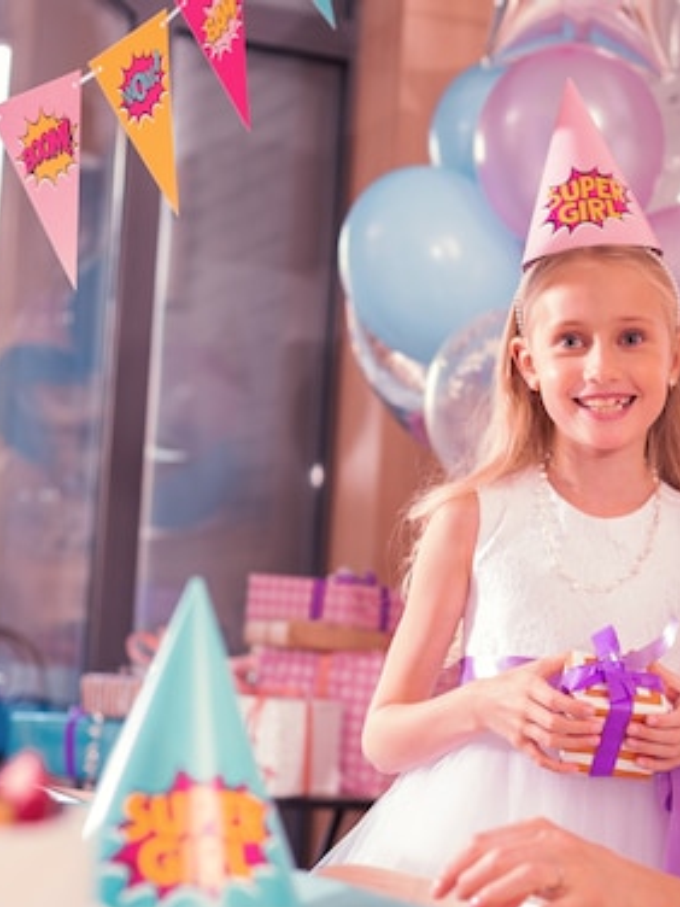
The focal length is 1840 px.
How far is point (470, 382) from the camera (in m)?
3.004
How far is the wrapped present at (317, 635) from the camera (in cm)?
360.5
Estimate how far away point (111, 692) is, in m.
3.670
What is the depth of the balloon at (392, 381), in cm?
347.2
